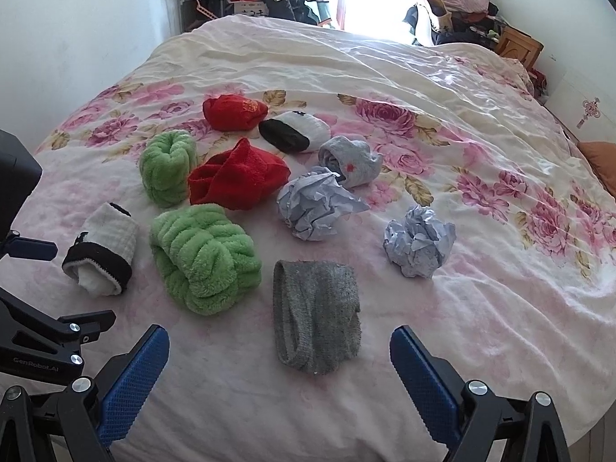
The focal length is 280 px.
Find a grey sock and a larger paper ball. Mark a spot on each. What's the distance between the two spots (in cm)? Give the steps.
Grey sock: pixel (314, 313), depth ≈ 17.7 cm
Larger paper ball: pixel (314, 205), depth ≈ 21.9 cm
Offset in the image plane ≈ 7.8 cm
Depth offset = 21.9 − 17.7 = 4.2 cm
Total distance = √(offset in the image plane² + depth offset²) = √(7.8² + 4.2²) = 8.9 cm
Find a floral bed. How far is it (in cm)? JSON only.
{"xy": [487, 105], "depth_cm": 53.4}
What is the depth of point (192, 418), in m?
0.167
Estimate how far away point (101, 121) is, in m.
0.381
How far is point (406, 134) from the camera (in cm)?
37.1
